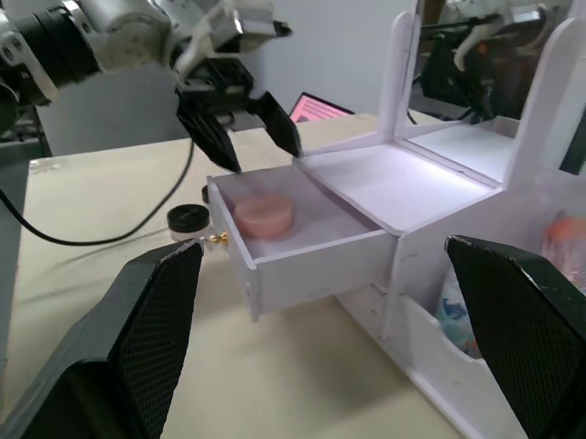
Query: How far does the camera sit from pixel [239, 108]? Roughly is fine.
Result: approx. 31 cm
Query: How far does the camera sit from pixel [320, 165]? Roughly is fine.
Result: approx. 34 cm
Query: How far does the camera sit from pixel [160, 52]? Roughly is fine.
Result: approx. 29 cm
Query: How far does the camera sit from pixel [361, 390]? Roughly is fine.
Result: approx. 26 cm
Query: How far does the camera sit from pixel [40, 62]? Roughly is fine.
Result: approx. 27 cm
